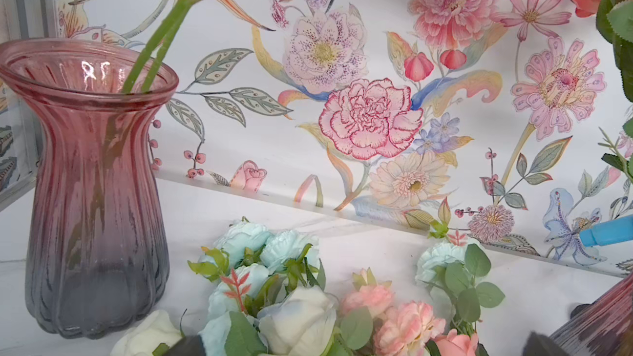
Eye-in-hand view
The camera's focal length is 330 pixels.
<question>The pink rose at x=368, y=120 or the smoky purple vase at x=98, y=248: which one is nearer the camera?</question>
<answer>The smoky purple vase.</answer>
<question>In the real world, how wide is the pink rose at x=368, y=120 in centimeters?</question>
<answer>14.8 centimeters.</answer>
